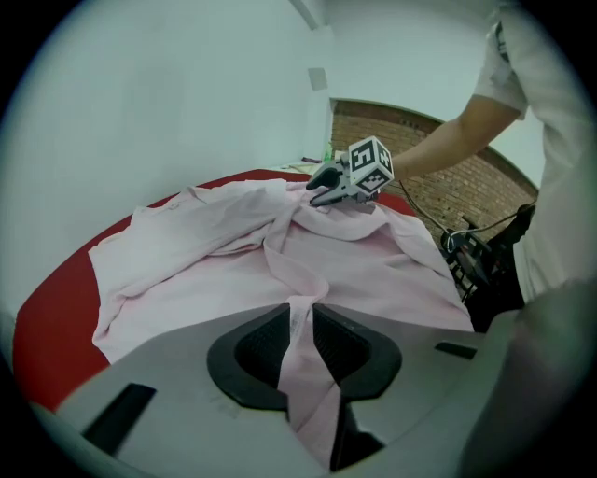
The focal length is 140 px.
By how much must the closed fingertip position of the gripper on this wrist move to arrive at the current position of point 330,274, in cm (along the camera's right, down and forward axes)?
(2.9, -0.6, 5.9)

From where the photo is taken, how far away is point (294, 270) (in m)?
0.147

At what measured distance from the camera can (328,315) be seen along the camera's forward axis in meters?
0.083

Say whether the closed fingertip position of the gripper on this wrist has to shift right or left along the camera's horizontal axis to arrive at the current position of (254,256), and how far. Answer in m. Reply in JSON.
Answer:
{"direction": "left", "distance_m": 0.070}

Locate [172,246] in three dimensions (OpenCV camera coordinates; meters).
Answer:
(-0.199, 0.014, 0.173)

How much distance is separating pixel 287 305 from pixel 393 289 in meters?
0.135

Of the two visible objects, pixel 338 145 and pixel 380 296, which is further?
pixel 338 145

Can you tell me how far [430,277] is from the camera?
172mm

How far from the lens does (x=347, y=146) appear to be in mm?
1316

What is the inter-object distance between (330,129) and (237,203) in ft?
4.932

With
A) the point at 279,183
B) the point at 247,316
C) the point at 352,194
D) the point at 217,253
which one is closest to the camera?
the point at 247,316

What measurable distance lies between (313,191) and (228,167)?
47.4 centimetres

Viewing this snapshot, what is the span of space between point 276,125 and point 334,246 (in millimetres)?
942

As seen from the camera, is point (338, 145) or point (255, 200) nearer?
point (255, 200)

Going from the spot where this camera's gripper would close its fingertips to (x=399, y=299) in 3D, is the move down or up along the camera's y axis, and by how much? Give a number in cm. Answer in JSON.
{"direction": "down", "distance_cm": 2.2}

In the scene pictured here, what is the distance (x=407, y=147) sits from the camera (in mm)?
1074

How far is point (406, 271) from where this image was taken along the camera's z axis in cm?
17.9

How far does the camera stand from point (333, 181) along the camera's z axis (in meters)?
0.336

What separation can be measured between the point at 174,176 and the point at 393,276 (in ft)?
2.160

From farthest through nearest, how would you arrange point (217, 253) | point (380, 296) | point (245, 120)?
1. point (245, 120)
2. point (217, 253)
3. point (380, 296)

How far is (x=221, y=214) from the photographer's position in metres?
0.258

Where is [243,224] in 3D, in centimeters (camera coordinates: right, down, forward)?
(-10.0, -2.2, 23.7)

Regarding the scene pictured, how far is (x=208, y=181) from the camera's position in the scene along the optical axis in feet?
1.679

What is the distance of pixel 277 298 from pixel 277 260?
4.3cm

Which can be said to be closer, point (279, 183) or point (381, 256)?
point (381, 256)

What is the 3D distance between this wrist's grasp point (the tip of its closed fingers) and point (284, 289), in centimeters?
4.1

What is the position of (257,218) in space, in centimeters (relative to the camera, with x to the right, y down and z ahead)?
(-8.1, -3.3, 25.6)
